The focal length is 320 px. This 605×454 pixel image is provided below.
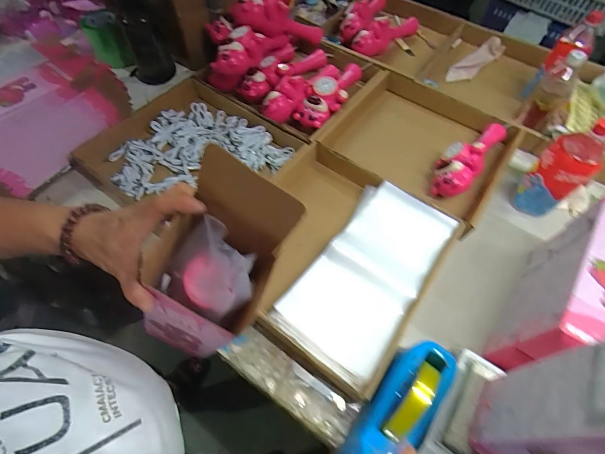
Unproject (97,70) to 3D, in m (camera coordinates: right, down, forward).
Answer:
(-0.448, -0.340, 0.698)

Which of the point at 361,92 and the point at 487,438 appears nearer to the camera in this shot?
the point at 487,438

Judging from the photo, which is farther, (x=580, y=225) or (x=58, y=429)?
(x=580, y=225)

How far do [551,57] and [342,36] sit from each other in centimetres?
54.9

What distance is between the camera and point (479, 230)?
70.2cm

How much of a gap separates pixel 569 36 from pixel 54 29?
1.386 meters

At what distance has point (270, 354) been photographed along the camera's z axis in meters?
0.539

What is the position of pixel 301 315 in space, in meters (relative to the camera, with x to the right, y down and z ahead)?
(-0.002, 0.155, 0.558)

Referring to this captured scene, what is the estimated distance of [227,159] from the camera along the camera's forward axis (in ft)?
0.818

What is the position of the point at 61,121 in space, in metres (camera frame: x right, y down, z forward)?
(-0.485, -0.211, 0.642)

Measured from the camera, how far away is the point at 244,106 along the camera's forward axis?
0.801 m

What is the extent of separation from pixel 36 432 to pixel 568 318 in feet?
1.776

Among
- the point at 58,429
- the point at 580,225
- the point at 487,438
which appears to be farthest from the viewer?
the point at 580,225

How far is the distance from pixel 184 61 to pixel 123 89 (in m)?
0.208

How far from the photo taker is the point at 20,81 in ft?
2.032

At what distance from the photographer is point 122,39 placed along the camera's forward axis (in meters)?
0.817

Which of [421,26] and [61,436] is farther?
[421,26]

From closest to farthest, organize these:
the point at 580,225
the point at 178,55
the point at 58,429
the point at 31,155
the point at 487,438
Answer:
the point at 58,429, the point at 487,438, the point at 580,225, the point at 31,155, the point at 178,55

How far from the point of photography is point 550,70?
769mm

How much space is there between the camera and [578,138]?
0.603m

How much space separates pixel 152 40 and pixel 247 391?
108.6cm

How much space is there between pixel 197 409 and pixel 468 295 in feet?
3.117

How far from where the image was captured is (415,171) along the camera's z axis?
0.761 metres
